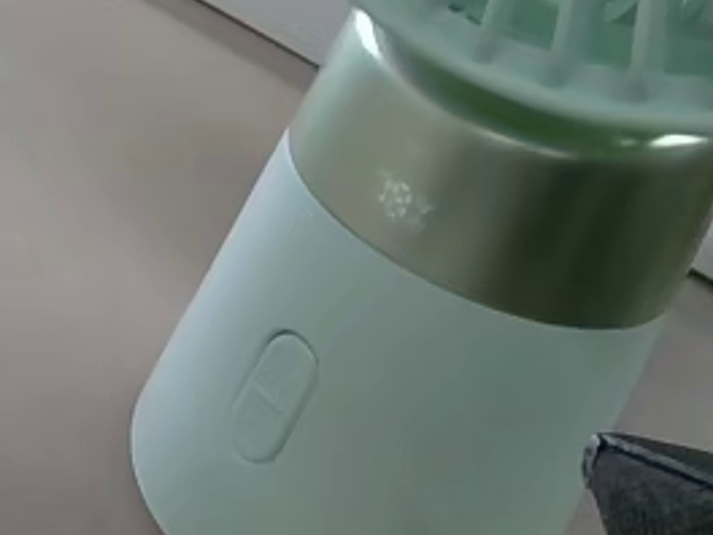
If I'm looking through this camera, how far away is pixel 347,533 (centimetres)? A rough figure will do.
16 cm

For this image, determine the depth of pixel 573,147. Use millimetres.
144 mm

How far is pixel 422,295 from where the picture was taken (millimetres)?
153 mm

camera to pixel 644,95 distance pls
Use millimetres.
111 mm

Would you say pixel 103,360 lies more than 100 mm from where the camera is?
Yes

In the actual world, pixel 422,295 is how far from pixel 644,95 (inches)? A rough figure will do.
2 in

